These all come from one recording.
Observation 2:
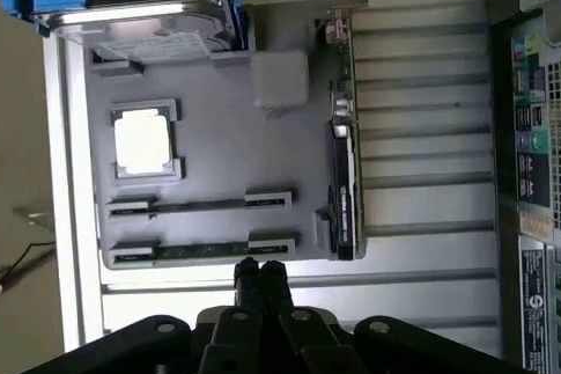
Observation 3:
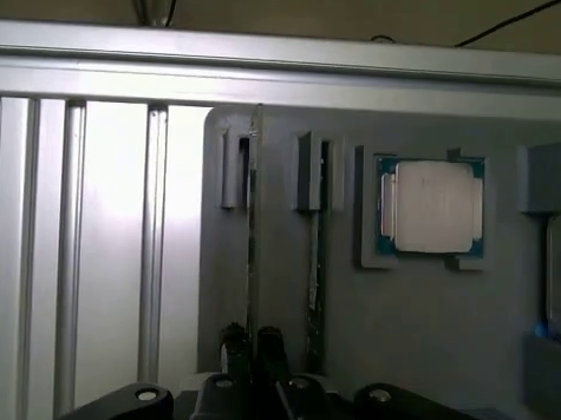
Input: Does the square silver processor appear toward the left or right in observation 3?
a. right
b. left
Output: a.
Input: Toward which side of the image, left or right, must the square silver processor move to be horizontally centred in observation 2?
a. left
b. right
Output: b.
